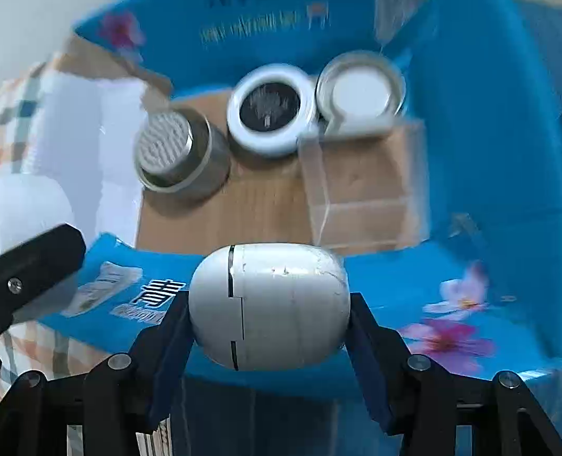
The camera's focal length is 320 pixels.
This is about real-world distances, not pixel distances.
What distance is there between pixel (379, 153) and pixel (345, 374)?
About 162 mm.
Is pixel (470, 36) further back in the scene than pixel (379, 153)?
no
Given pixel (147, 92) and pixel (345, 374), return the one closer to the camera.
It's pixel (345, 374).
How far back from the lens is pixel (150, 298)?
About 203 mm.
